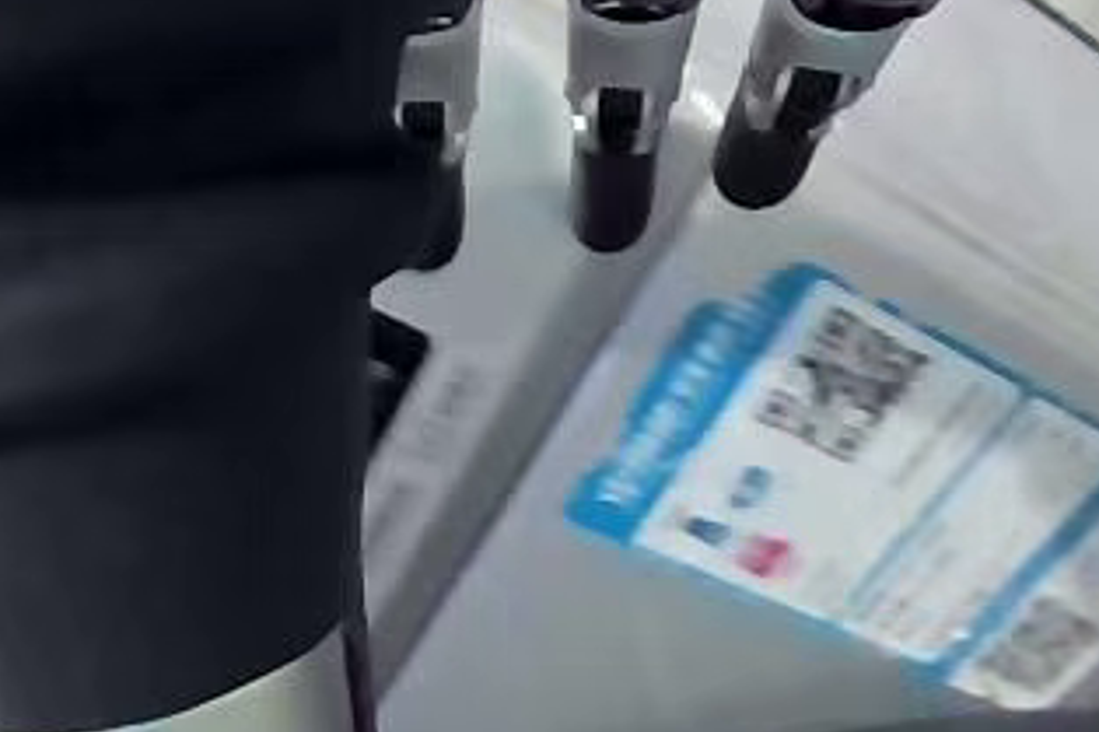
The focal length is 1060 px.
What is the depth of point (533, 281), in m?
0.174
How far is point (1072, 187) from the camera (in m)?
0.703
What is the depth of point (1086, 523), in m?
0.205
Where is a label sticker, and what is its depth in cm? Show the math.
Position in the image: (820, 453)
Opposite edges: (841, 627), (986, 362)
Size in pixels = sqrt((986 - 841)^2 + (627 - 362)^2) = 302 px
Real size ≈ 5.7 cm
Depth = focal length * real size / size in pixels = 1060 * 5.7 / 302 = 20.0 cm
